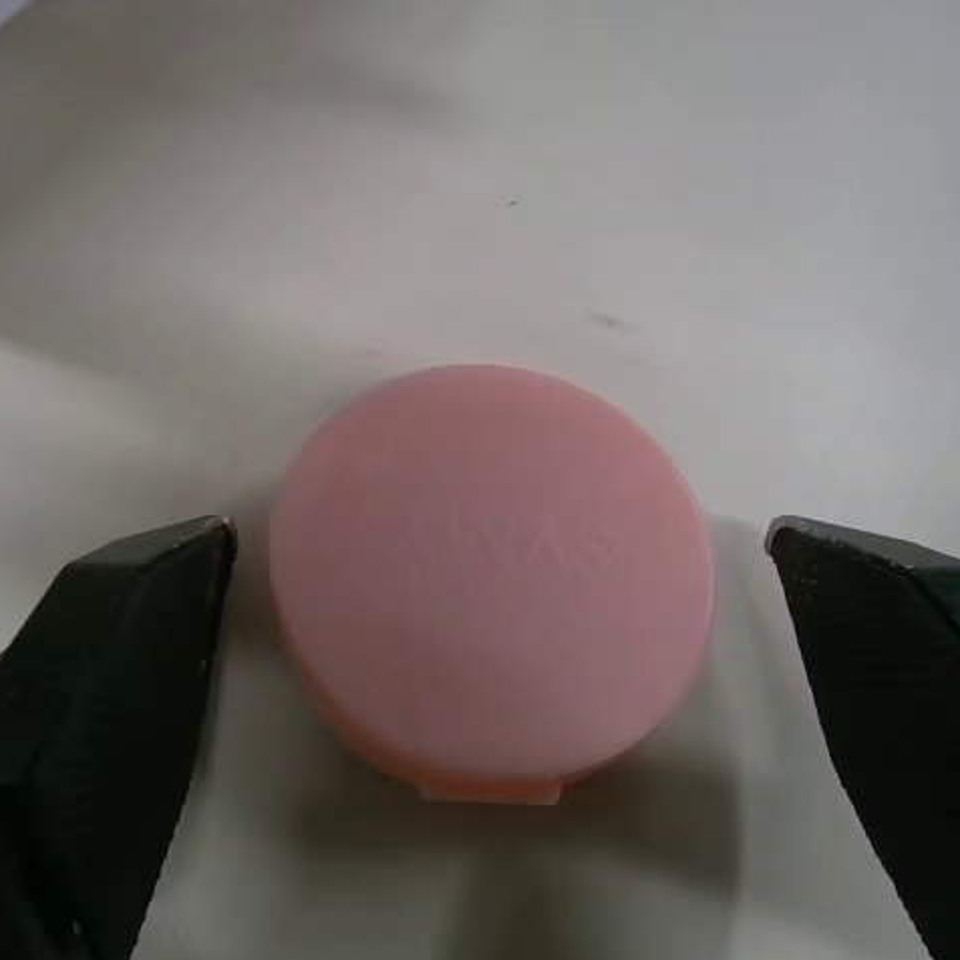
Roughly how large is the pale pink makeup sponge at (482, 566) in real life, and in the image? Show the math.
Physical size ≈ 4.7 cm
Opposite edges: (367, 395), (612, 758)
Apparent size = √((612 - 367)² + (758 - 395)²) = 438 px
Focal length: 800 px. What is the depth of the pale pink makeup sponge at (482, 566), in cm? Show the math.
Depth = focal length × physical size / apparent size = 800 × 4.7 / 438 = 8.6 cm
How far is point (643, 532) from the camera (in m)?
0.088
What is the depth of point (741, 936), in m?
0.088
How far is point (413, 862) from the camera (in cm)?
8.7
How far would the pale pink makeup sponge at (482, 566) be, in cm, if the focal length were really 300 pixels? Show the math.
Depth = focal length × physical size / apparent size = 300 × 4.7 / 438 = 3.2 cm
